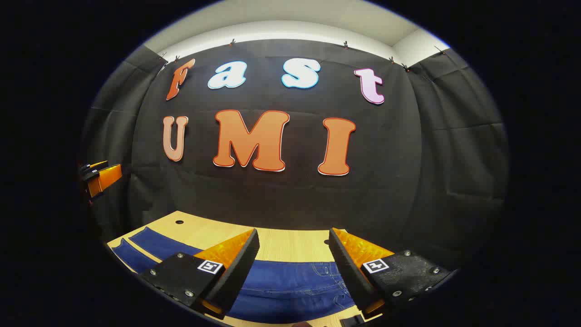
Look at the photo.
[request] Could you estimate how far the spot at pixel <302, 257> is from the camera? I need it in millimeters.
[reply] 435 millimeters
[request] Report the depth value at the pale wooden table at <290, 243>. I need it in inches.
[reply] 21.1 inches
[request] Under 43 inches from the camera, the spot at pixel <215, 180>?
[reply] yes
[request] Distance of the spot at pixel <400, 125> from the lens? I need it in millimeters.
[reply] 556 millimeters
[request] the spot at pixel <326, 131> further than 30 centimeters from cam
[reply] yes
